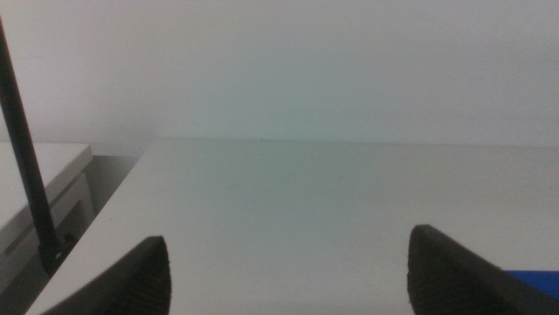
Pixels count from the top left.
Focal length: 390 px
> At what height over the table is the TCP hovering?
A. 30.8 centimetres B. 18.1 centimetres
B
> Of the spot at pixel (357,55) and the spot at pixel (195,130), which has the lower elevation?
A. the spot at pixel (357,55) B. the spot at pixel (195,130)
B
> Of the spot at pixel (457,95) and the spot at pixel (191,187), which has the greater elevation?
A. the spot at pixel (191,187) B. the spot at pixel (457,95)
B
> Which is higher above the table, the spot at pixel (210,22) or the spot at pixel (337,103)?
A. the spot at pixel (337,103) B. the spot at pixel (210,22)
B
